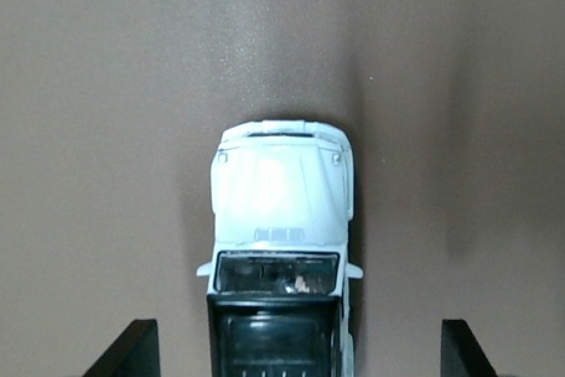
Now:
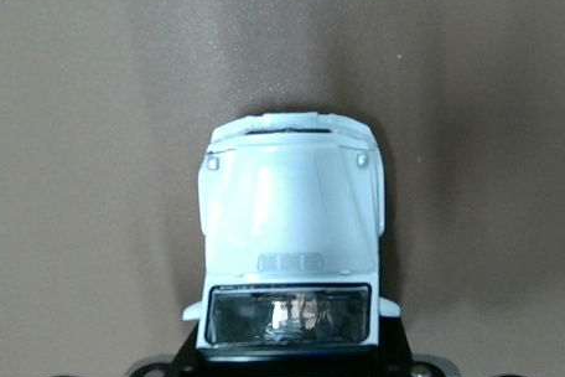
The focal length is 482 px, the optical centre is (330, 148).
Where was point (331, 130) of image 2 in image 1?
[313, 135]
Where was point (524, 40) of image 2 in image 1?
[469, 70]
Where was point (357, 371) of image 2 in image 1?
[324, 315]
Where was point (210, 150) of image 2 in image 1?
[220, 148]
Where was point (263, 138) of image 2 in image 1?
[261, 139]
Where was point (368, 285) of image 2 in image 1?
[338, 254]
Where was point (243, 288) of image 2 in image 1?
[243, 253]
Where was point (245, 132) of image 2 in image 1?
[248, 134]
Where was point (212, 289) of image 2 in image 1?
[219, 253]
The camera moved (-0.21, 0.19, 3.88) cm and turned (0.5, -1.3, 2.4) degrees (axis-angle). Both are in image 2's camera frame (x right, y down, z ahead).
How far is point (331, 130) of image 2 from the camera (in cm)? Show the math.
In image 1: (313, 135)
Lens distortion: small
Without the rotation = (313, 135) rotated by (-0.5, 1.3, -2.4) degrees = (324, 140)
Disparity in y = 140 - 130 = 10 px
Pixels from centre = 140 - 148 = -8 px
Depth = (focal length × move down - pixels from centre × move ahead) / disparity = (482 × 0.19 - (-8) × 3.88) / 10 = (91.58 - (-31.04)) / 10 = 122.62 / 10 = 12.3 cm
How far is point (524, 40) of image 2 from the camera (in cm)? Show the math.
In image 1: (469, 70)
Lens distortion: small
Without the rotation = (469, 70) rotated by (-0.5, 1.3, -2.4) degrees = (477, 68)
Disparity in x = 477 - 524 = -47 px
Pixels from centre = 477 - 330 = 147 px
Depth = (focal length × move right - pixels from centre × move ahead) / disparity = (482 × (-0.21) - 147 × 3.88) / (-47) = (-101.22 - 570.36) / (-47) = -671.58 / (-47) = 14.3 cm
